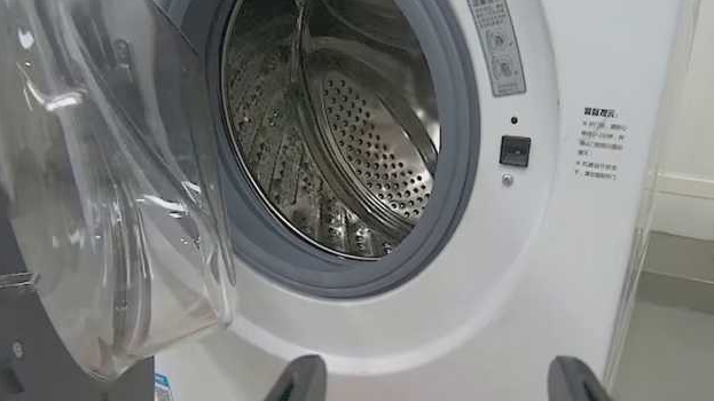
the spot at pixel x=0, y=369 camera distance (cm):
23.2
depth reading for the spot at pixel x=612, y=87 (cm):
38.0
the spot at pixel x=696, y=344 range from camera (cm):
100.4
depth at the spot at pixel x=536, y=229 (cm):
44.1
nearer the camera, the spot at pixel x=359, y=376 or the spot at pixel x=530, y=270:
spot at pixel x=530, y=270
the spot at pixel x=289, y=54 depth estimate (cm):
93.0
